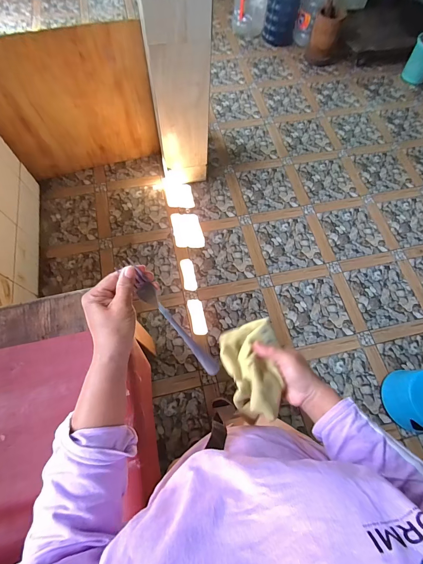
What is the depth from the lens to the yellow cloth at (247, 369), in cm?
36.8
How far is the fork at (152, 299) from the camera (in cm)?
34.1
